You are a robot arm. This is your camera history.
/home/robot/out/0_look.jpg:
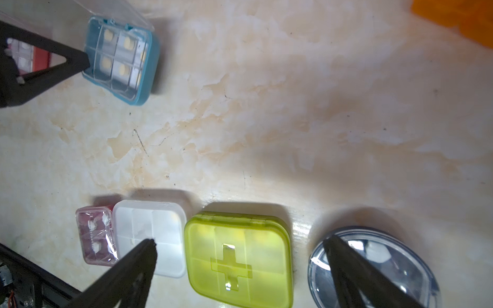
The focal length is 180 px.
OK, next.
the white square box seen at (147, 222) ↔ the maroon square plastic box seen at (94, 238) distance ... 4.0 inches
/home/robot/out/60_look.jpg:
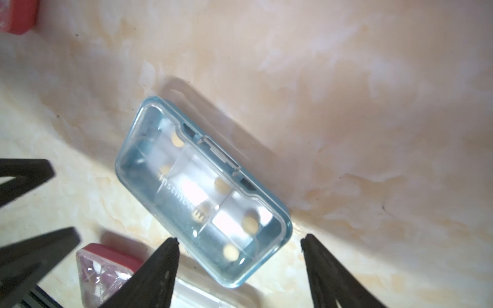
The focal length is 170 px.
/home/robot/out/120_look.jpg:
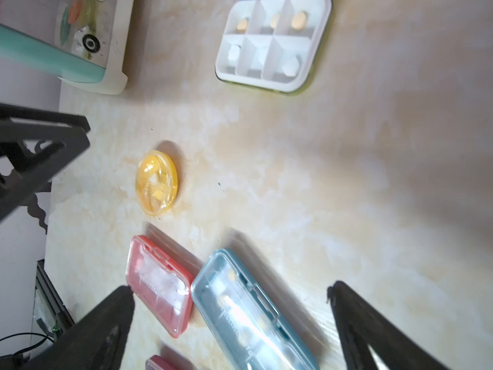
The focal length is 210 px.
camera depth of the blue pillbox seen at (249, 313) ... 7.0 inches
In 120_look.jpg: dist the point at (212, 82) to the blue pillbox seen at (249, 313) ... 8.6 inches
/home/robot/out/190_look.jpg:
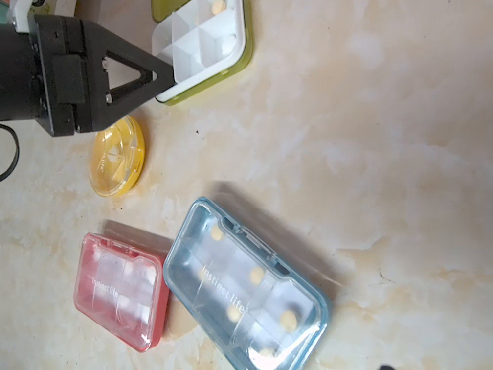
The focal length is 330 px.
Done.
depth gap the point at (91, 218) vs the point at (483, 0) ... 7.0 inches
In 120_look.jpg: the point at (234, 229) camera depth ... 8.2 inches
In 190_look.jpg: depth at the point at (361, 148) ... 7.7 inches
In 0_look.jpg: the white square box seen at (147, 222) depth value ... 7.2 inches
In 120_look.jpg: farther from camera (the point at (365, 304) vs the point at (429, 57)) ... the point at (429, 57)
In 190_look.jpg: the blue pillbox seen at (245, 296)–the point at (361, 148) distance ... 4.3 inches
